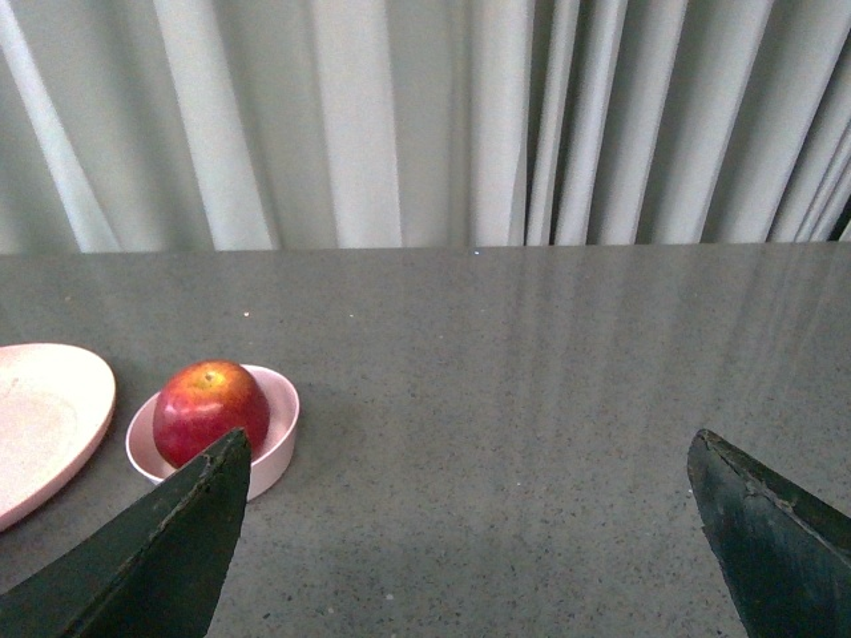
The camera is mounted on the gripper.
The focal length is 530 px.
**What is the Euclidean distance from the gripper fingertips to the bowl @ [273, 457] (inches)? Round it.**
12

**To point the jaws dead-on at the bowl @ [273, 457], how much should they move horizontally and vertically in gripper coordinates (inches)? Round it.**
left by 5, down by 8

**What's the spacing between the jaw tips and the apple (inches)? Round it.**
12

